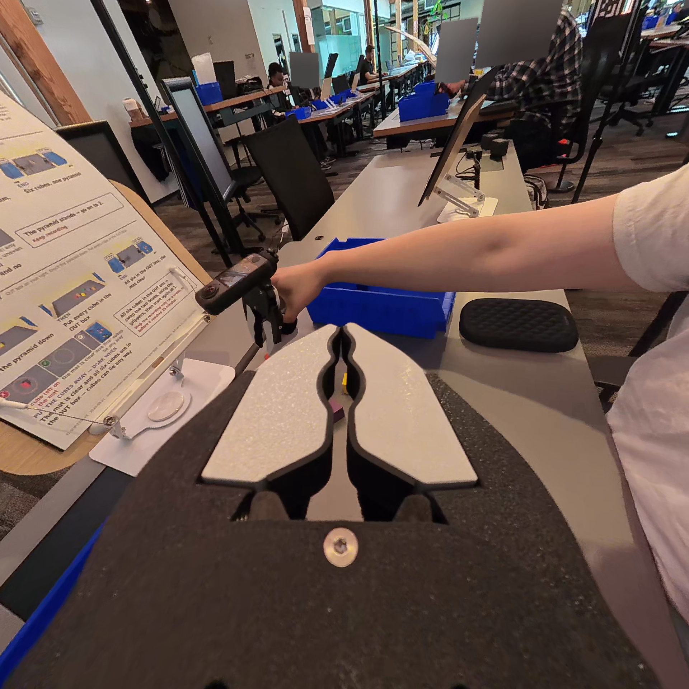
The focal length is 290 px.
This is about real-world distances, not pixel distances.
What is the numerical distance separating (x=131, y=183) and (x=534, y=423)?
45.60 inches

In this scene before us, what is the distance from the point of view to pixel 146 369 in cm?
38.9

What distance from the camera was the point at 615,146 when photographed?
122.75 inches

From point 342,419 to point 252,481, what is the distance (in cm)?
39.7

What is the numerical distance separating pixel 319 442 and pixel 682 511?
0.38m

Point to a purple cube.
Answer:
(337,412)

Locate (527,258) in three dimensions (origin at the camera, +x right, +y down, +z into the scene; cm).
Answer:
(22.3, -10.5, 35.2)

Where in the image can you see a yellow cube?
(344,384)

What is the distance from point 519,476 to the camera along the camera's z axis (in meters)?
0.07

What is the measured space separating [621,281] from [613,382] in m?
0.32

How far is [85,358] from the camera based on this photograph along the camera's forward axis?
34.1cm

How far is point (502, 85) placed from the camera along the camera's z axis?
1.61 meters

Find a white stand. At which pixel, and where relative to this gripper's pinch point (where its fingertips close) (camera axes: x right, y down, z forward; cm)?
(164, 407), offset (-31.9, 11.9, 36.8)

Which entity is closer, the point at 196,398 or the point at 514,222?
the point at 514,222

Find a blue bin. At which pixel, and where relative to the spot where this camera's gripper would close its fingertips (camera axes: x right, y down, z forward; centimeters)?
(376,309), offset (6.1, -5.7, 39.2)

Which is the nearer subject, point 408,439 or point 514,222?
point 408,439

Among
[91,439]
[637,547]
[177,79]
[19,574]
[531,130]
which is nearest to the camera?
[637,547]

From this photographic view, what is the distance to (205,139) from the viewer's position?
89.9 cm

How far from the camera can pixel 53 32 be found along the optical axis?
3.41m

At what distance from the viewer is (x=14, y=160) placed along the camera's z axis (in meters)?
0.33

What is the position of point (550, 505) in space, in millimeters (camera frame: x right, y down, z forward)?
(43, 33, 60)
